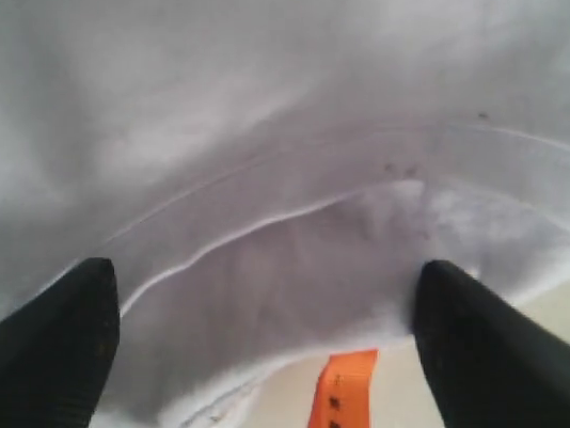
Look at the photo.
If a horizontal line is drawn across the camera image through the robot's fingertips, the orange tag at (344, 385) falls below it.
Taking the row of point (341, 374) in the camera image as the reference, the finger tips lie above it.
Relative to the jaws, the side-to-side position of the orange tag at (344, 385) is 2 centimeters right.
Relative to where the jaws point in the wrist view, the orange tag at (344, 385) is 3 centimeters down.
